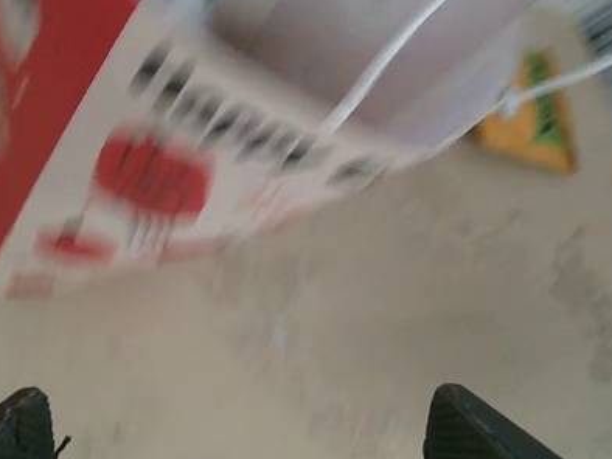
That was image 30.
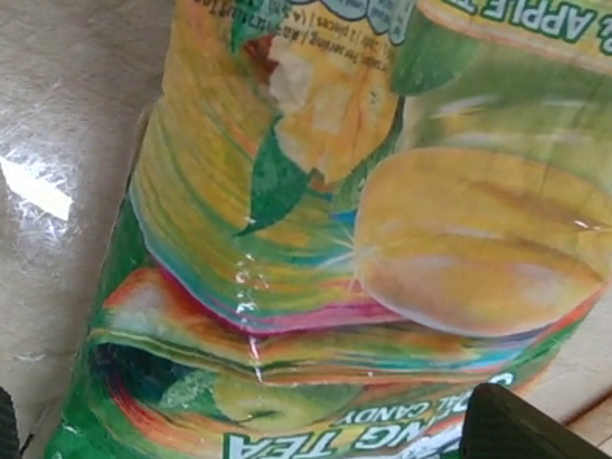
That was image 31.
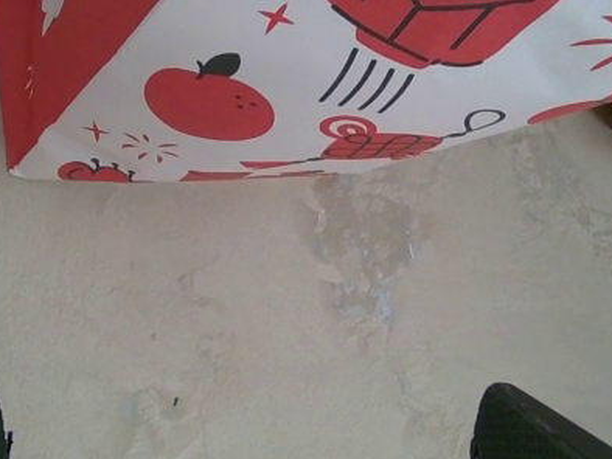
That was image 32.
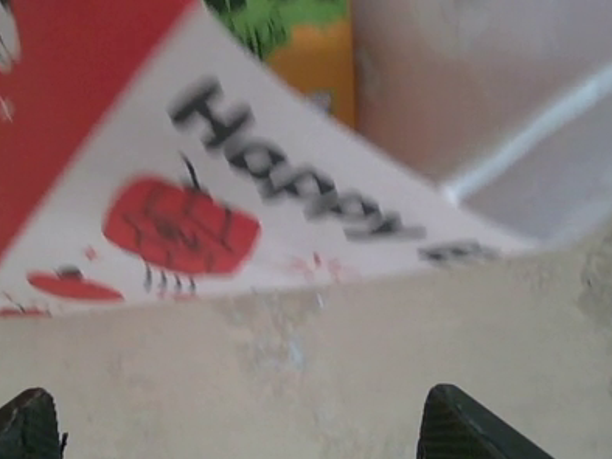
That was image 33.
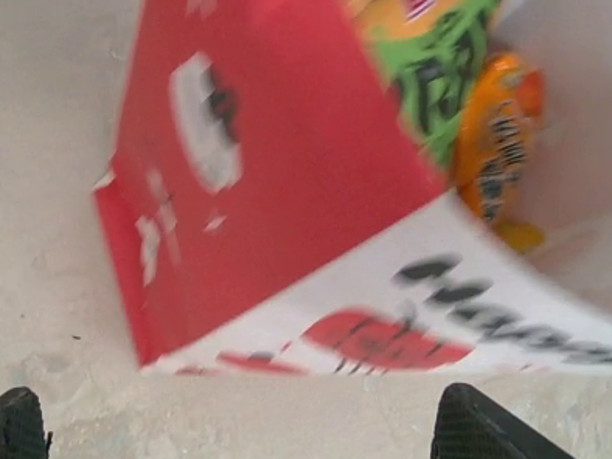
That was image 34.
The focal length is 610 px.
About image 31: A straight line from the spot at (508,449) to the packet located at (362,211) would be 3.7cm long.
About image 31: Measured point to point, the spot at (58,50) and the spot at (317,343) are 6.4cm apart.
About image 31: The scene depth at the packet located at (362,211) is 9.2cm.
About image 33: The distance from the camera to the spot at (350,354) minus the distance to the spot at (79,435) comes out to 11.8cm.
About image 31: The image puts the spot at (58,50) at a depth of 9.3cm.
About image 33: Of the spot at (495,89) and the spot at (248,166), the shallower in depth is the spot at (248,166).
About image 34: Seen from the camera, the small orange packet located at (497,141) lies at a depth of 26.6cm.
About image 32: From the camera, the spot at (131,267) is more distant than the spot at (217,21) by 11.5cm.
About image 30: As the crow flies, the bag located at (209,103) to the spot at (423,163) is 44.1cm.
